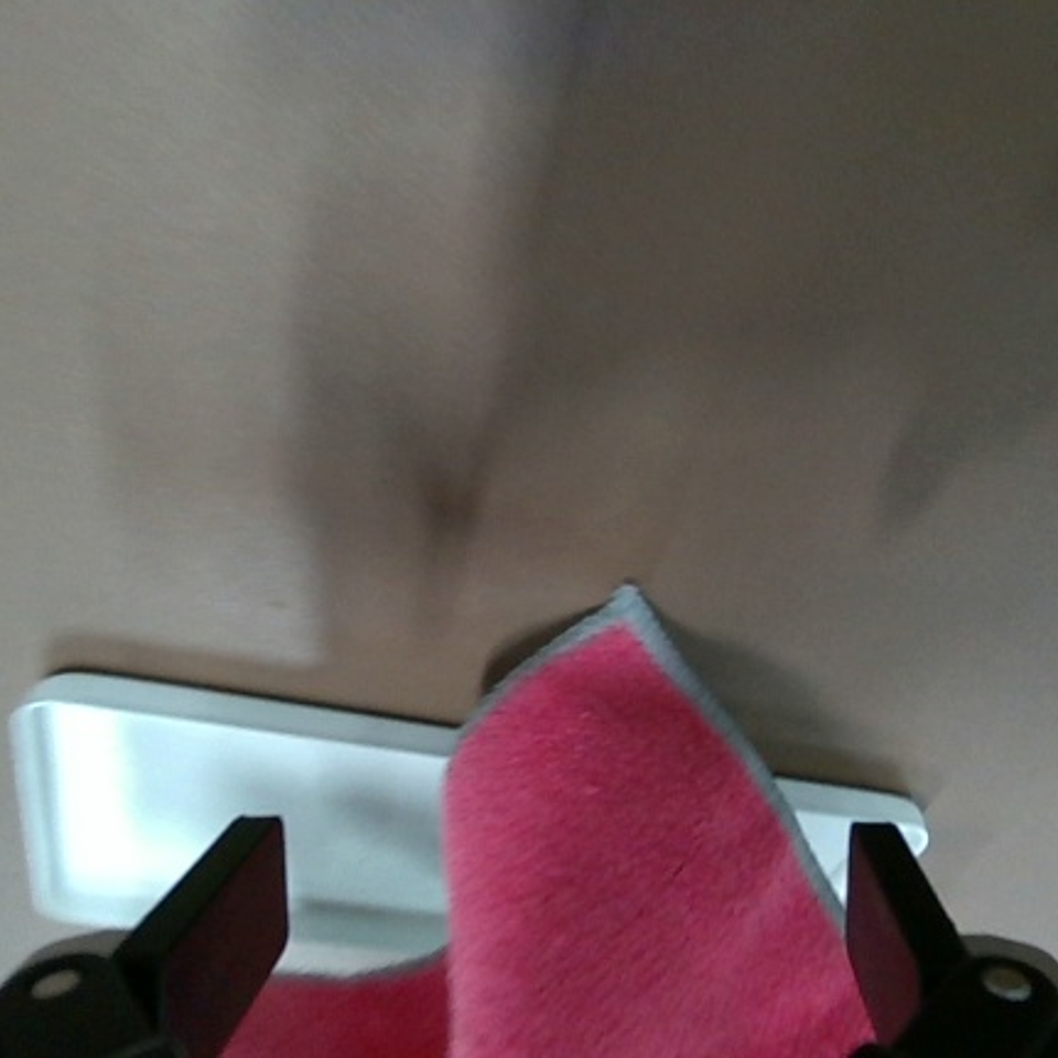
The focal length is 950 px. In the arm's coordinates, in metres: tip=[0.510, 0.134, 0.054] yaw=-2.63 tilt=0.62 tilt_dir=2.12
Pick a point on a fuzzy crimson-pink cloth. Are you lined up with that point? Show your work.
Fuzzy crimson-pink cloth: at (624, 887)
Going straight down, the gripper lands at: (575, 571)
Gap right in the picture ≈ 0.008 m
Gap up in the picture ≈ -0.037 m
Picture right, in the arm's axes = (cos(yaw), sin(yaw)) = (cos(-2.63), sin(-2.63)) = (-0.872, -0.490)
Picture up, in the arm's axes = (-sin(yaw), cos(yaw)) = (0.490, -0.872)
Move = gap right × picture right + gap up × picture up = 0.008 × (-0.872, -0.490) + (-0.037) × (0.490, -0.872) = (-0.025, 0.028) m
Target = tip + move = (0.510, 0.134) + (-0.025, 0.028) = (0.485, 0.162) m
Length of the move = √((-0.025)² + 0.028²) = 0.038 m
Lined up (within 0.02 m)? 0.038 ≥ 0.02, so no
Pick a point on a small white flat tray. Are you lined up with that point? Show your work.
Small white flat tray: at (209, 776)
Going straight down, the gripper lands at: (575, 571)
Gap right in the picture ≈ -0.101 m
Gap up in the picture ≈ -0.067 m
Picture right, in the arm's axes = (cos(yaw), sin(yaw)) = (cos(-2.63), sin(-2.63)) = (-0.872, -0.490)
Picture up, in the arm's axes = (-sin(yaw), cos(yaw)) = (0.490, -0.872)
Move = gap right × picture right + gap up × picture up = -0.101 × (-0.872, -0.490) + (-0.067) × (0.490, -0.872) = (0.055, 0.108) m
Target = tip + move = (0.510, 0.134) + (0.055, 0.108) = (0.565, 0.242) m
Length of the move = √(0.055² + 0.108²) = 0.121 m
Lined up (within 0.02 m)? 0.121 ≥ 0.02, so no
